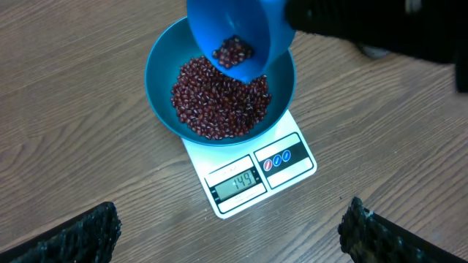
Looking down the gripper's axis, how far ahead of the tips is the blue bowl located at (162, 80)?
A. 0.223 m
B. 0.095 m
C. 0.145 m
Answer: A. 0.223 m
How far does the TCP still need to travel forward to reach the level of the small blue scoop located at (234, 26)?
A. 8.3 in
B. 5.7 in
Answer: B. 5.7 in
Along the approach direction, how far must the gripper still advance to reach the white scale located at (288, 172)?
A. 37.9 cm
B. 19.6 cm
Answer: B. 19.6 cm
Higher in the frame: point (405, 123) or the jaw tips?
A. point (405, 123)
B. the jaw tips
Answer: A. point (405, 123)
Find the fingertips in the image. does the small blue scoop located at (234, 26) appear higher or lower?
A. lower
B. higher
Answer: B. higher
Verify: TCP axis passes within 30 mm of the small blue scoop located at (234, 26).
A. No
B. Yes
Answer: A. No
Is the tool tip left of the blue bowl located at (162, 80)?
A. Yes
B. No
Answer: B. No
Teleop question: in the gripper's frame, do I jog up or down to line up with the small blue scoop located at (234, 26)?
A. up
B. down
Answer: A. up
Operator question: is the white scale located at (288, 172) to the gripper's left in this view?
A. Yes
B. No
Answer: B. No
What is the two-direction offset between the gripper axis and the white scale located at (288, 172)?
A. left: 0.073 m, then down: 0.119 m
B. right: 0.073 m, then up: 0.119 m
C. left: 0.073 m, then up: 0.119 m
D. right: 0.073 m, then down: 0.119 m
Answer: D. right: 0.073 m, then down: 0.119 m
